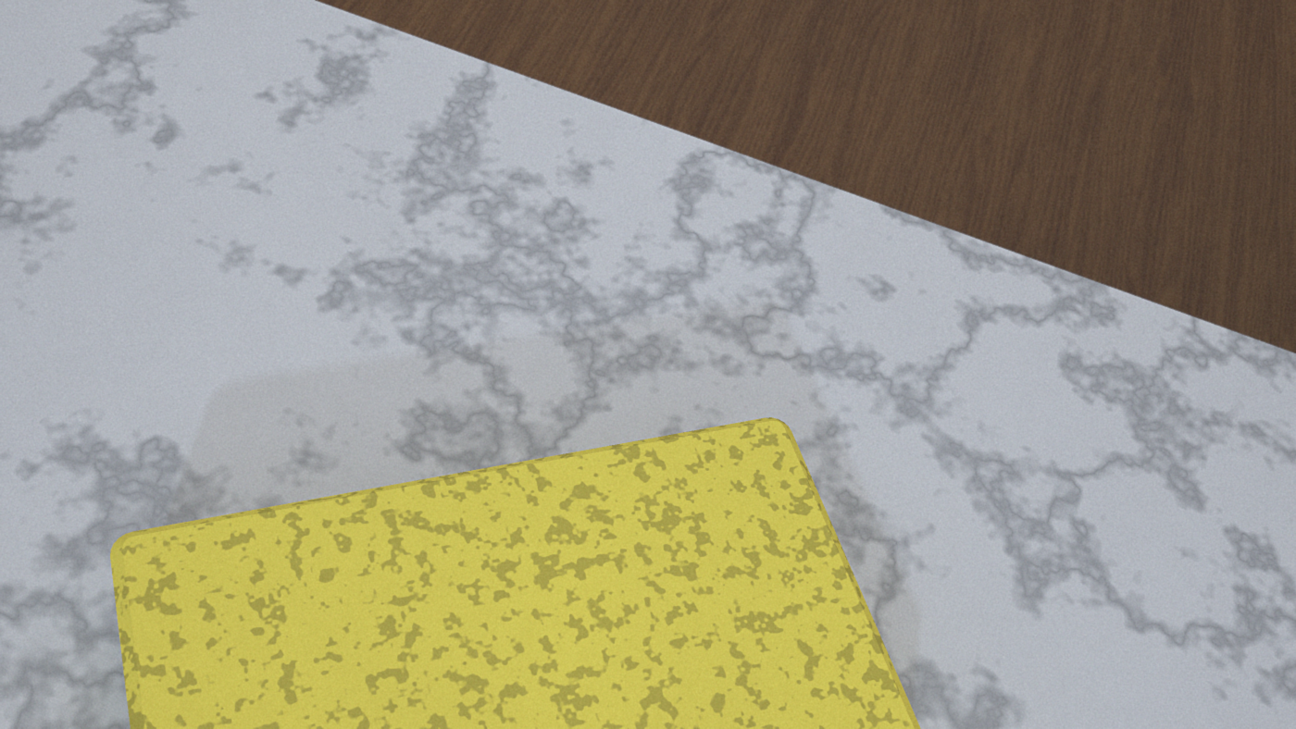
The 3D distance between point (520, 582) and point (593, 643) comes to 0.6 in.
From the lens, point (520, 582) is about 8.4 in away.
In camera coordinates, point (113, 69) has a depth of 11.6 in.
